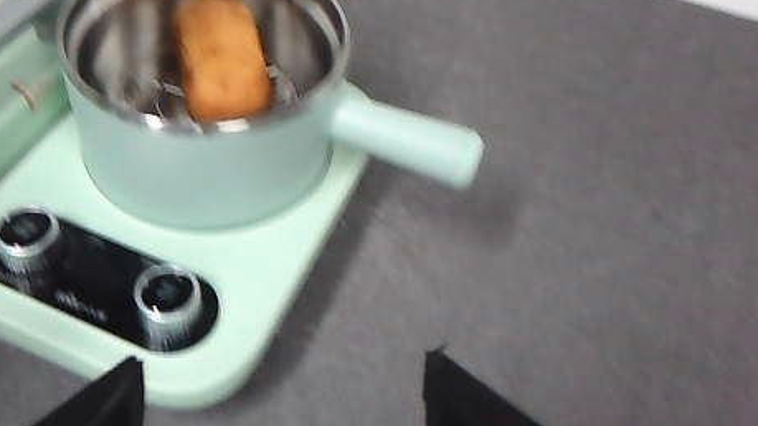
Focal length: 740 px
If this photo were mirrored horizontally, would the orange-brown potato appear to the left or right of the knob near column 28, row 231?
left

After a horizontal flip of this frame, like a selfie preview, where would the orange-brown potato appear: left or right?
right

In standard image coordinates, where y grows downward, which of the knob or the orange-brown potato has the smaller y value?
the orange-brown potato

